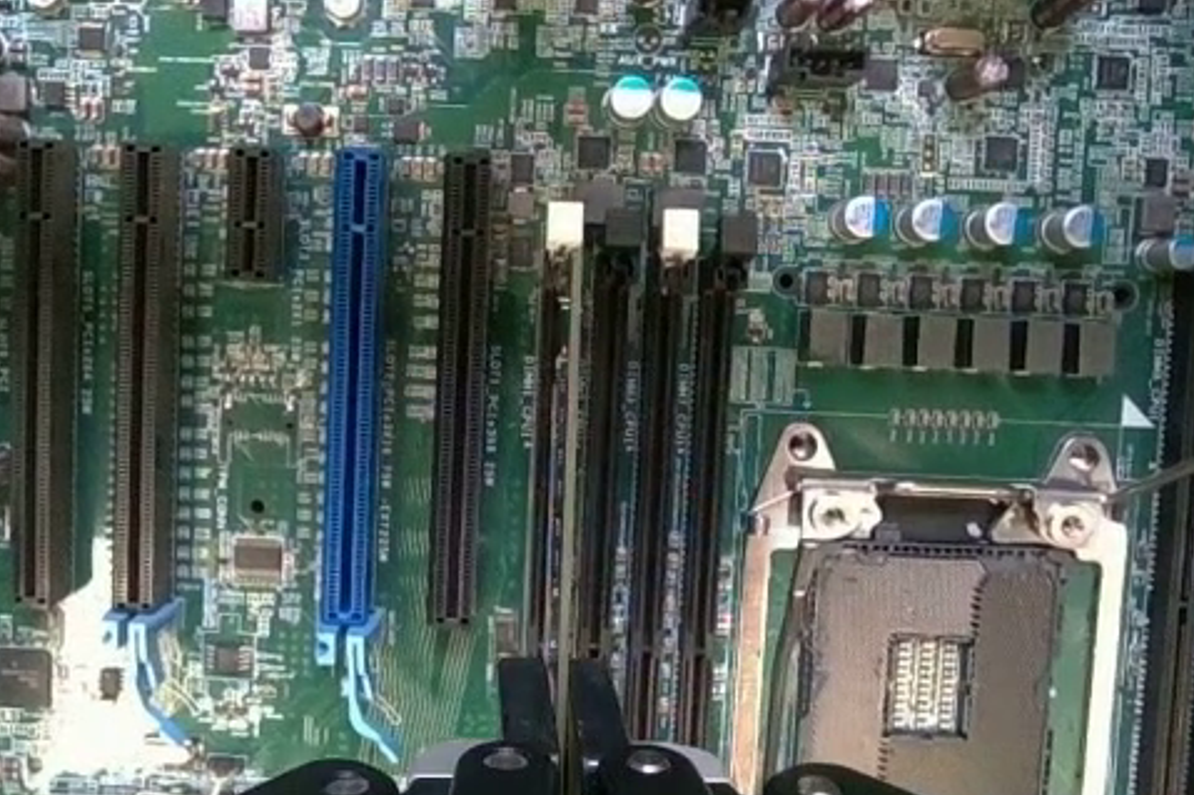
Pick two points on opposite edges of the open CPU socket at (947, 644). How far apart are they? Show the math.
Real span ≈ 7.7 cm
Endpoints: (738, 635), (1119, 652)
Apparent span = √((1119 - 738)² + (652 - 635)²) = 381 px
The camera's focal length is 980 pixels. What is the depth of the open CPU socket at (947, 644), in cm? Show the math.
Distance = focal length · real span / apparent span = 980 · 7.7 / 381 = 19.8 cm
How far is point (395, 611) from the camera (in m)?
0.20
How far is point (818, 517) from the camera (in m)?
0.19
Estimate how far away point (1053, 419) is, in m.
0.19
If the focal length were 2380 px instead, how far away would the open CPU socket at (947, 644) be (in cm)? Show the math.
Distance = focal length · real span / apparent span = 2380 · 7.7 / 381 = 48.1 cm
